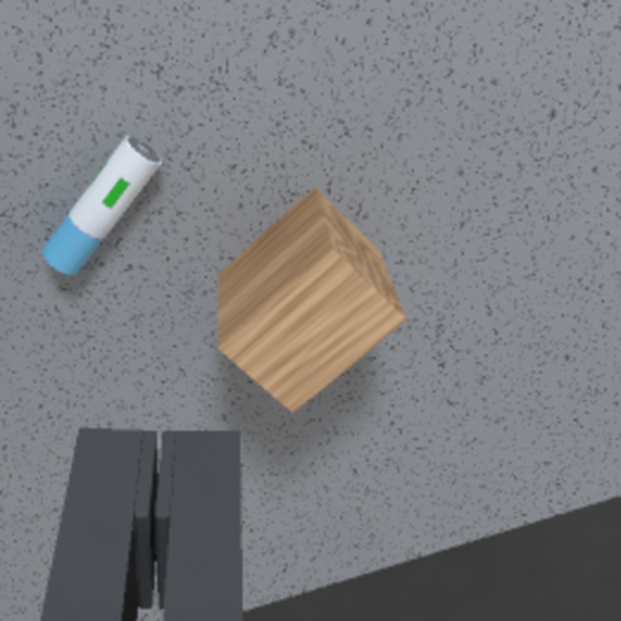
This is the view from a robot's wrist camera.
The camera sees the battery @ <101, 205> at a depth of 0.270 m.
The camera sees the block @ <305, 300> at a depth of 0.253 m.
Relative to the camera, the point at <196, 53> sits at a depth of 0.264 m.
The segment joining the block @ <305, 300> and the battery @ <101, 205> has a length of 0.075 m.
